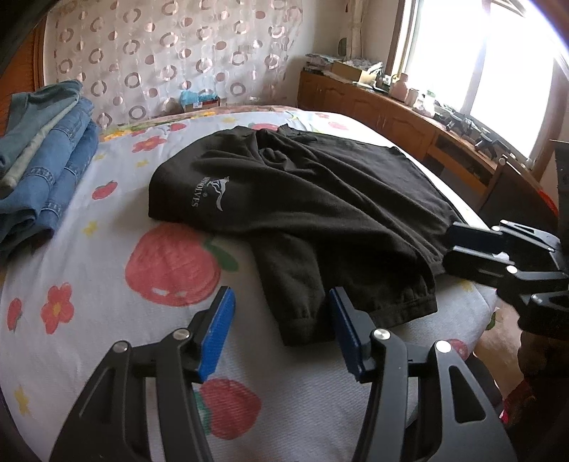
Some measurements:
Operator: whether pixel 358,55 is farther from the viewer than pixel 250,235
(yes/no)
Robot: yes
Operator: Please tell me the depth of pixel 255,169 as seen from the camera. Tell me briefly.
Robot: It's about 17.4 cm away.
Operator: Which sits further from the lens, pixel 195,217 or pixel 215,384? Tell me briefly.
Robot: Farther: pixel 195,217
Operator: What depth does the camera see pixel 306,330 at? Tell me briefly.
Robot: Pixel 306,330 sits about 10.6 cm away.
Operator: Work out how far pixel 423,75 is from the camera's viewpoint. Tell me briefly.
Robot: 116.6 cm.
Operator: Calculate the distance from pixel 250,235 to pixel 215,384. Tell me briefly.
Robot: About 10.1 cm.
